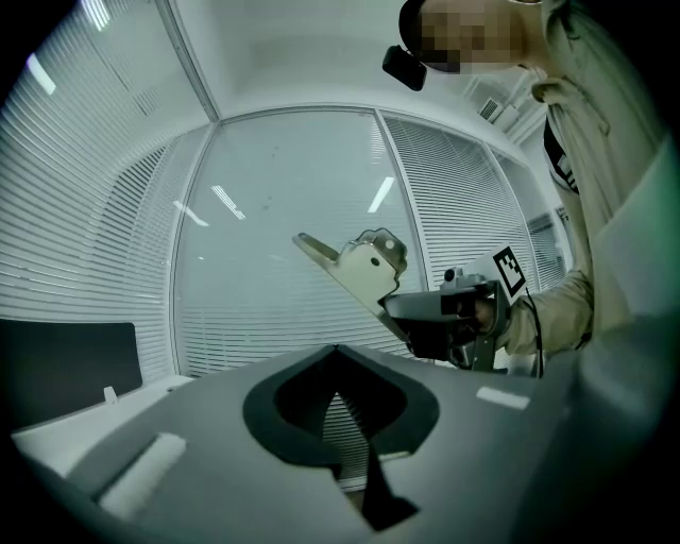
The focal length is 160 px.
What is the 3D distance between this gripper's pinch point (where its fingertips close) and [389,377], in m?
0.047

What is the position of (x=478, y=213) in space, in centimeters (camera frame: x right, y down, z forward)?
(62.3, -26.1, 56.6)

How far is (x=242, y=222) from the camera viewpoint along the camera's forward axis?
0.533 meters

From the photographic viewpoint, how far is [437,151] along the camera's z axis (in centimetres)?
62.6

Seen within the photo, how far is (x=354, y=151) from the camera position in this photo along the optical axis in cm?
60.5

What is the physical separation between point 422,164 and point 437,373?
0.822m

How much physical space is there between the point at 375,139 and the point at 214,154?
826mm

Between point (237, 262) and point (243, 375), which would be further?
point (237, 262)

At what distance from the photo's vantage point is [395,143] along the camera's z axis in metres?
0.617

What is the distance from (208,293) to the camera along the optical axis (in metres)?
0.487

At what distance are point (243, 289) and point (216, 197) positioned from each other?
0.433 m

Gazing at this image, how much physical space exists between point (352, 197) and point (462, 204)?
488 mm

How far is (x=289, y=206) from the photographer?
21.64 inches

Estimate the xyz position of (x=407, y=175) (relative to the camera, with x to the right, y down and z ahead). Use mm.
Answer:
(279, -394, 580)

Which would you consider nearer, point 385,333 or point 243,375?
point 243,375

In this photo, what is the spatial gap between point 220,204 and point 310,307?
1.842ft

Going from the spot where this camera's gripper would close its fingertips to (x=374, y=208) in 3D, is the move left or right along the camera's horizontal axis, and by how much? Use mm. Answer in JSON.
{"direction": "right", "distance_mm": 117}

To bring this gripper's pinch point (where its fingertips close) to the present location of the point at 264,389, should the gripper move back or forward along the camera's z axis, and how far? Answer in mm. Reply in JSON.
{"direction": "back", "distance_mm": 56}

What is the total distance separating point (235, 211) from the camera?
0.539 m

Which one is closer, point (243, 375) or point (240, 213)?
point (243, 375)

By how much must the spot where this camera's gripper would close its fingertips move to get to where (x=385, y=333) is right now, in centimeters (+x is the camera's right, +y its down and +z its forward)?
(13.8, 14.9, 37.9)

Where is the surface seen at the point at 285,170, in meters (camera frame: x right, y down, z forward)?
(-0.225, -0.413, 0.578)

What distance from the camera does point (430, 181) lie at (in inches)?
22.89

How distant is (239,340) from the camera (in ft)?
1.527

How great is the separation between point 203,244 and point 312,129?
2.397 ft
